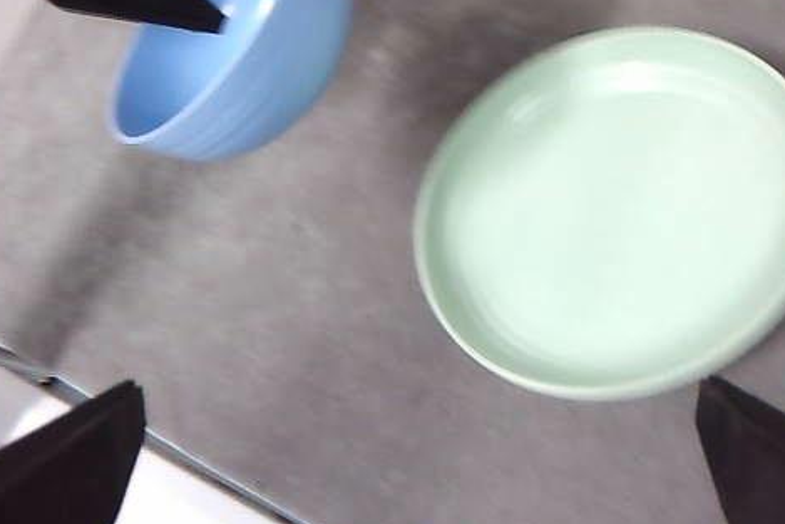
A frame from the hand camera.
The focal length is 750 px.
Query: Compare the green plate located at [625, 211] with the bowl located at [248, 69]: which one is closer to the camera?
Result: bowl
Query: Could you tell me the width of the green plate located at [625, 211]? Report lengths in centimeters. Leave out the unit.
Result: 19.3
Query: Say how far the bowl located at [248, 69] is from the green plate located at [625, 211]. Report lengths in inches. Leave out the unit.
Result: 7.9
